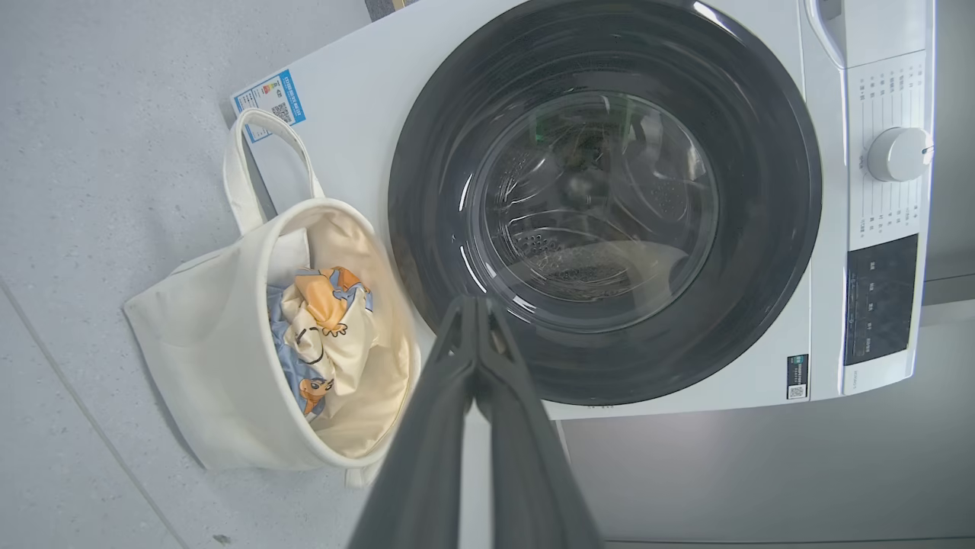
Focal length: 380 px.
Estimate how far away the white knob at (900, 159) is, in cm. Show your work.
True size ≈ 5.4 cm
Edge pixels: (900, 127), (900, 181)
Size in pixels = 181 − 127 = 54 px
Depth = focal length × true size / size in pixels = 380 × 5.4 / 54 = 38.0 cm
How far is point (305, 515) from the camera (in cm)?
56.9
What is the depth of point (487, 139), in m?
0.463
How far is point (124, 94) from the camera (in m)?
0.437
